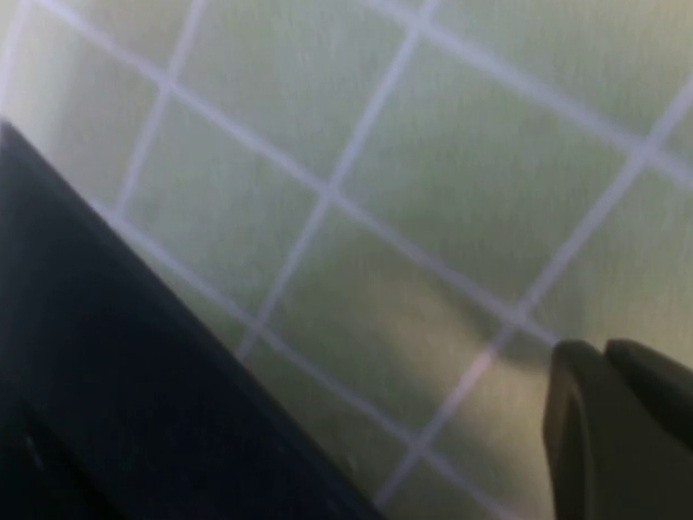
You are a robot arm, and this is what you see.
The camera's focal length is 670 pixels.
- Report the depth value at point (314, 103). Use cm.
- Roughly 15.0 centimetres from the viewpoint.
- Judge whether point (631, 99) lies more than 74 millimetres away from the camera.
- yes
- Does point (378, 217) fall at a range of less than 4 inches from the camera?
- no
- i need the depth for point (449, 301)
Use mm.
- That's 144 millimetres.
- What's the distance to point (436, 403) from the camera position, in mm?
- The camera is 150 millimetres from point (436, 403).
